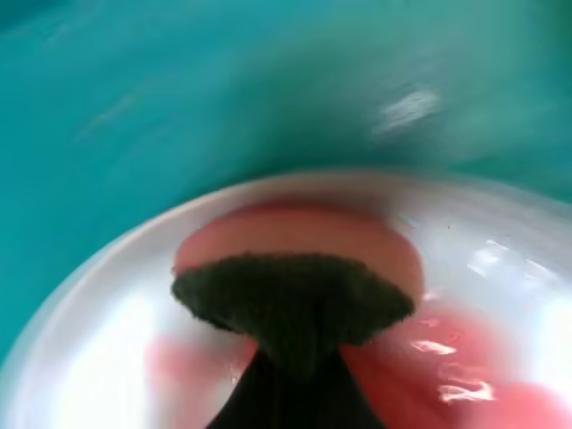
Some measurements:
ok so the point at <257, 377> and the point at <60, 33>, which one is further away from the camera in this shot The point at <60, 33>.
Is the point at <344, 36> in excess of 6 cm from the lens? Reply YES or NO. YES.
What's the depth of the point at <333, 132> in this frame? Approx. 9.9 cm.
